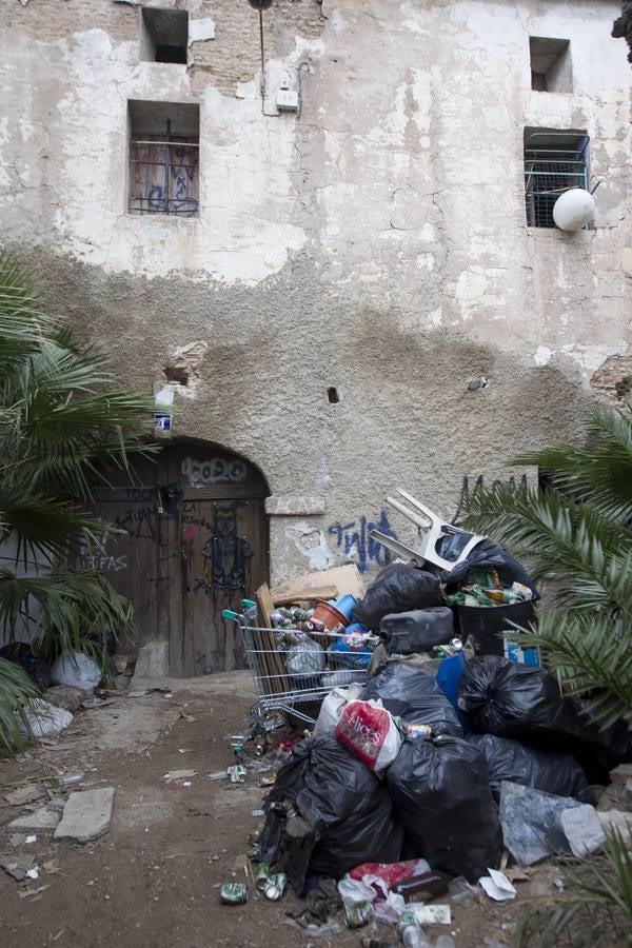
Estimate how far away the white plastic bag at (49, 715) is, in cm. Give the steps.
Edges: (24, 706), (68, 726)
Real span ≈ 32.5 cm
Apparent span = sqrt((68 - 24)^2 + (726 - 706)^2) = 48 px
Focal length ≈ 680 px
Depth = focal length * real span / apparent span = 680 * 32.5 / 48 = 460.4 cm
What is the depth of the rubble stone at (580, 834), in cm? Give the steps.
Edges: (573, 806), (592, 854)
Real span ≈ 20.3 cm
Apparent span = sqrt((592 - 573)^2 + (854 - 806)^2) = 52 px
Depth = focal length * real span / apparent span = 680 * 20.3 / 52 = 265.5 cm
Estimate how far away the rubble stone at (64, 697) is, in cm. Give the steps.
Edges: (47, 690), (84, 704)
Real span ≈ 29.9 cm
Apparent span = sqrt((84 - 47)^2 + (704 - 690)^2) = 40 px
Depth = focal length * real span / apparent span = 680 * 29.9 / 40 = 508.3 cm
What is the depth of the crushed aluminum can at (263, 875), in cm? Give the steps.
Edges: (264, 864), (260, 891)
Real span ≈ 10.7 cm
Apparent span = sqrt((264 - 260)^2 + (891 - 864)^2) = 27 px
Depth = focal length * real span / apparent span = 680 * 10.7 / 27 = 269.5 cm
